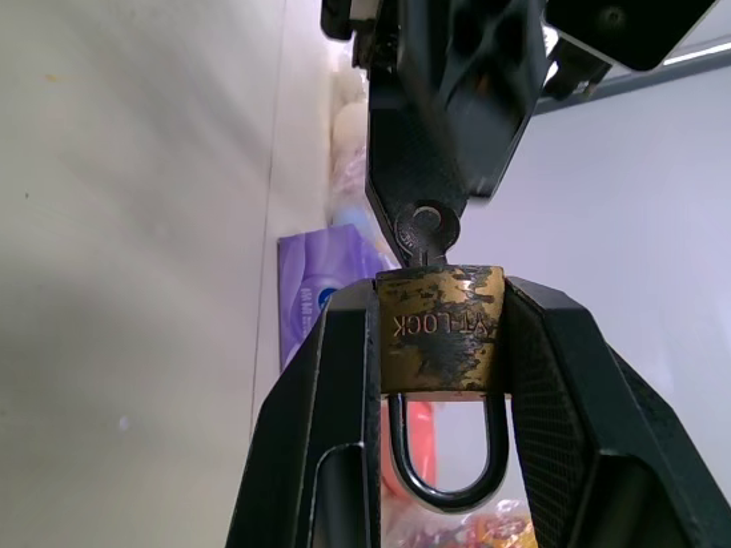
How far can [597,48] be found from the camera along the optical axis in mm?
150

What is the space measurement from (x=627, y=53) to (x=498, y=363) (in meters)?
0.108

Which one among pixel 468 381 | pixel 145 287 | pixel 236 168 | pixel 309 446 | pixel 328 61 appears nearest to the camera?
pixel 309 446

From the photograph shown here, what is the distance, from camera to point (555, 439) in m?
0.067

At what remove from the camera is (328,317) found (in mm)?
83

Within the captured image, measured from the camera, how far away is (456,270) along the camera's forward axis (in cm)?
9.5

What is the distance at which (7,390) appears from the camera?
15.3cm

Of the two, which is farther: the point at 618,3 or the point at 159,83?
the point at 159,83

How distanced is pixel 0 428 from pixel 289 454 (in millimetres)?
131

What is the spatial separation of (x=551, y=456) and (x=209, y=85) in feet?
1.030

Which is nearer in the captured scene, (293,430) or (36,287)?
(293,430)

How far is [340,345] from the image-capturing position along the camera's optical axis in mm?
76

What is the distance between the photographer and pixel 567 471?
0.064 metres

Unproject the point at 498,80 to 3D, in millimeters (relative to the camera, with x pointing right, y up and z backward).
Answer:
(25, 37, -100)

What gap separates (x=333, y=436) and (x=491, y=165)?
65mm

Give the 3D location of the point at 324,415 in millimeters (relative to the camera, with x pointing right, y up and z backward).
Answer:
(-5, -17, -64)

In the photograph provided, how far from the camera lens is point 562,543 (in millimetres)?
67

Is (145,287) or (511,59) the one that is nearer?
(511,59)

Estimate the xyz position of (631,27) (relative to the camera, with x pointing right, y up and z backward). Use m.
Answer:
(0.072, 0.067, -0.143)

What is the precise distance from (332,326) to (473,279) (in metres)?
0.028

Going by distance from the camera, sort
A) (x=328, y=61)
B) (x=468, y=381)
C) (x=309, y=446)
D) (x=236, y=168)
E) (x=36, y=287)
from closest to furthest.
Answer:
(x=309, y=446) < (x=468, y=381) < (x=36, y=287) < (x=236, y=168) < (x=328, y=61)

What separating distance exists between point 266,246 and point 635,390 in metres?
0.306

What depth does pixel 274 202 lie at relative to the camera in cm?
37.9
